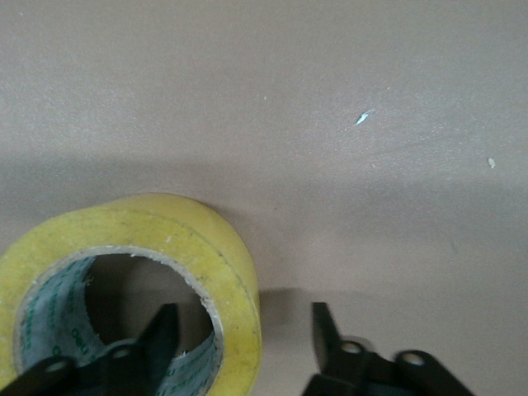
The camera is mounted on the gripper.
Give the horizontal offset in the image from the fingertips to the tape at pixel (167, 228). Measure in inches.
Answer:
left by 0.9 in
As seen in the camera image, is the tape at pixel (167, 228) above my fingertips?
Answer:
yes
